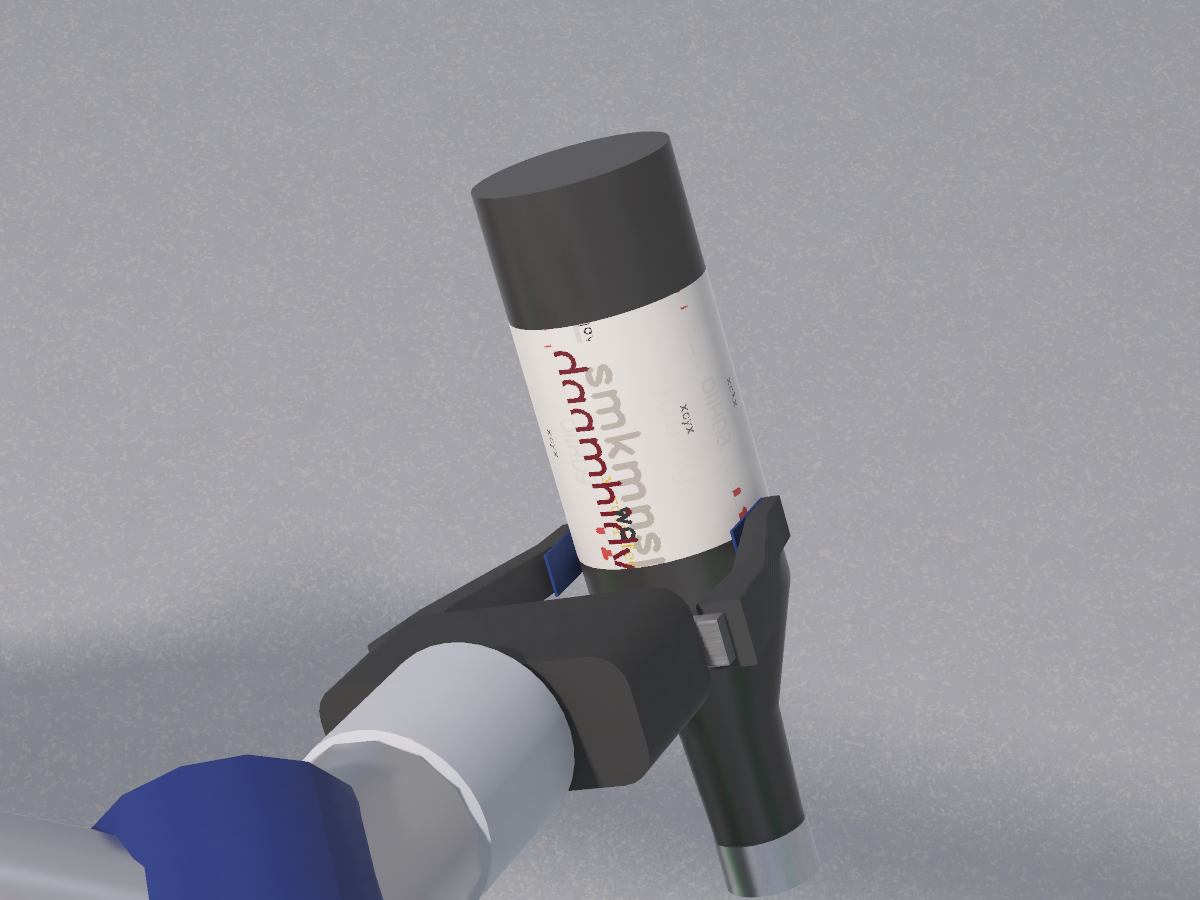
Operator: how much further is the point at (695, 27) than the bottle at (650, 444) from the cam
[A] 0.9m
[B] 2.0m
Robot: [B]
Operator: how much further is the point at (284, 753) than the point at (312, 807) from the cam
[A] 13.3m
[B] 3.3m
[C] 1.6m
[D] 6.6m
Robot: [C]
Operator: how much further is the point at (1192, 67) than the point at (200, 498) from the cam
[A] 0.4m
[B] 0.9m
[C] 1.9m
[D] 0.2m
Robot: [A]
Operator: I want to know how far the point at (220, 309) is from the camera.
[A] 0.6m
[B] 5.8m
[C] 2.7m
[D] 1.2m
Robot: [C]
